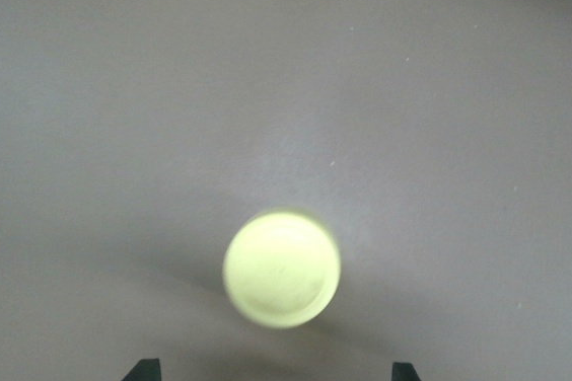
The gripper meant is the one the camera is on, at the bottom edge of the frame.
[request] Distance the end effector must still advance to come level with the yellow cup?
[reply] 2.8 centimetres
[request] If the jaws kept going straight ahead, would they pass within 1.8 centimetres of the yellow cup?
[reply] no
